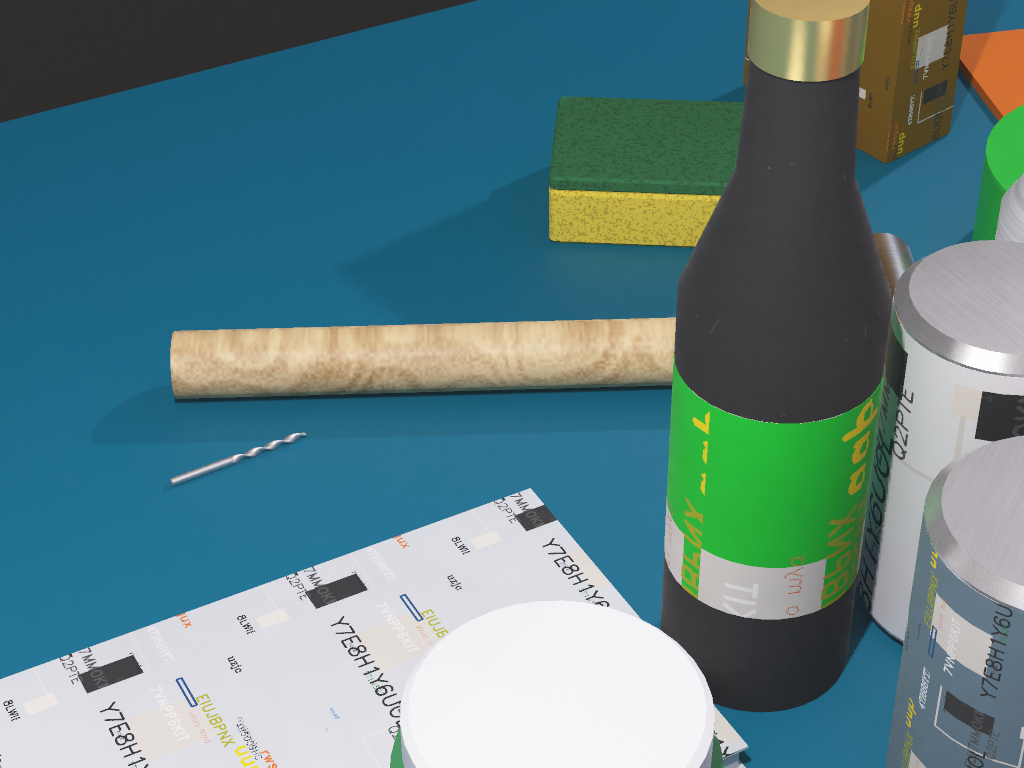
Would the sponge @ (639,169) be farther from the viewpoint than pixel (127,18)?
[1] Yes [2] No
2
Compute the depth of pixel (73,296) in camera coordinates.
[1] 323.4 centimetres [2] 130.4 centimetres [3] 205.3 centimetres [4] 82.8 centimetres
4
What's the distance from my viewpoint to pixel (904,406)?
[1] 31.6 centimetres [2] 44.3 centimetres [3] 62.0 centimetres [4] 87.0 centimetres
3
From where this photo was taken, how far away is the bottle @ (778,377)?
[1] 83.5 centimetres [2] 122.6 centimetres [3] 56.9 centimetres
3
